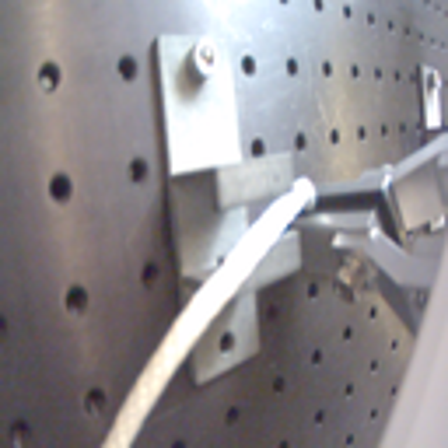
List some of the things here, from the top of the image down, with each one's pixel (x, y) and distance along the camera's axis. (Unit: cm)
metal screw: [204, 54]; 11.5 cm
silver metal bracket: [428, 78]; 22.6 cm
silver metal bracket: [211, 187]; 9.4 cm

